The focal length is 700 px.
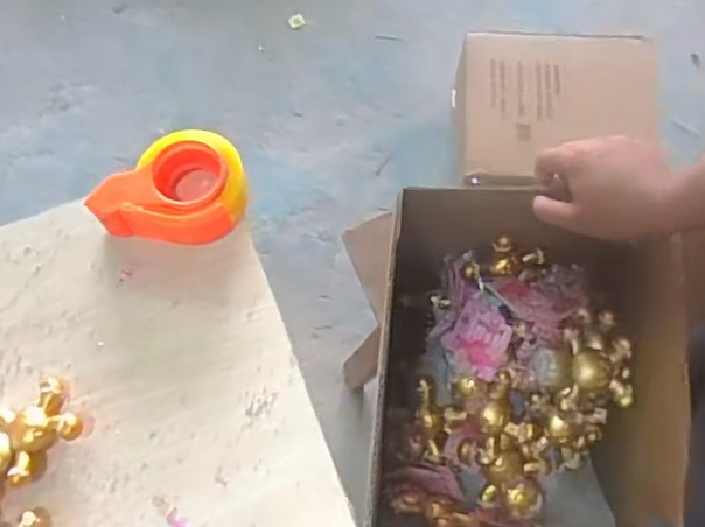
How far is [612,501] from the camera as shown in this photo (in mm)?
715

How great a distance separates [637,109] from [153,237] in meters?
1.015

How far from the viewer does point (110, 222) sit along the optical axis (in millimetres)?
731

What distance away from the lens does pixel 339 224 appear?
1581 millimetres

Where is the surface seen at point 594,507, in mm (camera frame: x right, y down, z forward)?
(252, 254, 736)

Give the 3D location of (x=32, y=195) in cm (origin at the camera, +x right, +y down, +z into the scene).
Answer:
(-71.9, -15.4, 158.0)

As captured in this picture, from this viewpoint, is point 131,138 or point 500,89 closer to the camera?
point 500,89

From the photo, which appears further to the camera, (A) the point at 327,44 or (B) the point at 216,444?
(A) the point at 327,44

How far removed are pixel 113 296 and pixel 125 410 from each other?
119mm

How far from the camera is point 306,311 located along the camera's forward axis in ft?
4.808

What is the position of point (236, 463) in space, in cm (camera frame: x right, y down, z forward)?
(-11.2, 19.3, 68.8)

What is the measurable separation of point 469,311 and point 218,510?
0.316 meters

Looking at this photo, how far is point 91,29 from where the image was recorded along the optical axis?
1723 millimetres

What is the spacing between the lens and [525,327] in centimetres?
72.4

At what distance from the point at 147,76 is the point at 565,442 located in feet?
4.598

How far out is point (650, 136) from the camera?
1365mm

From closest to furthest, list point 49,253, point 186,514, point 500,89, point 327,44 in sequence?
1. point 186,514
2. point 49,253
3. point 500,89
4. point 327,44

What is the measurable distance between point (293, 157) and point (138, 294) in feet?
2.945

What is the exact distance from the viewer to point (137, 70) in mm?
1753

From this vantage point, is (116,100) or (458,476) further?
(116,100)

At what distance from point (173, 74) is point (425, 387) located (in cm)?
130.5

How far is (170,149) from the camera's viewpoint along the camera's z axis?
2.456 ft

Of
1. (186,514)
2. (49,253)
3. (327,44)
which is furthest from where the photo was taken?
(327,44)
